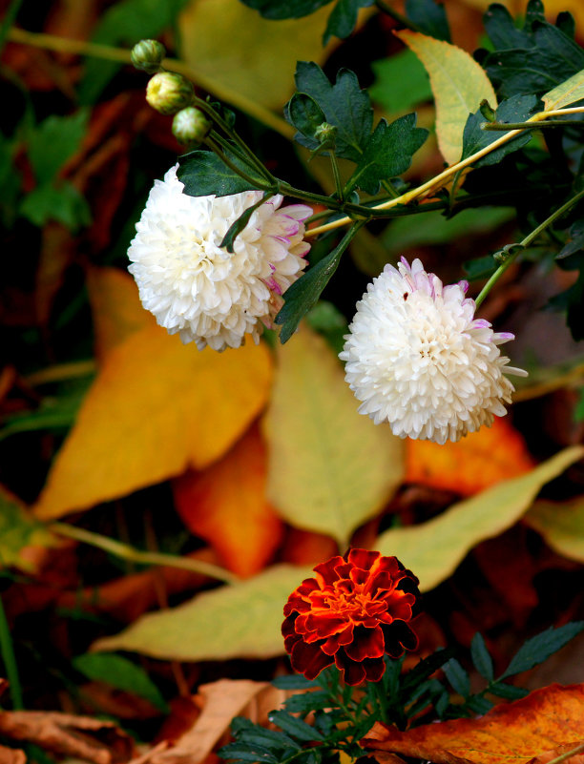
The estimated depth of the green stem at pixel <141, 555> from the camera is 45.8 centimeters.
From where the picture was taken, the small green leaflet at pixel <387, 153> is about 31.6 centimeters away.
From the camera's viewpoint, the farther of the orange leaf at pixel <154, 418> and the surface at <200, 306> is the orange leaf at pixel <154, 418>.
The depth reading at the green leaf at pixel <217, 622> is 42.4 centimeters.
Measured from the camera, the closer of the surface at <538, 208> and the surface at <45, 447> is the surface at <538, 208>.
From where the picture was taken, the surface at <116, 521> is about 48.9 centimeters away.
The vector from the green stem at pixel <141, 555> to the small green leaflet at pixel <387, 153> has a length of 20.5 centimeters.
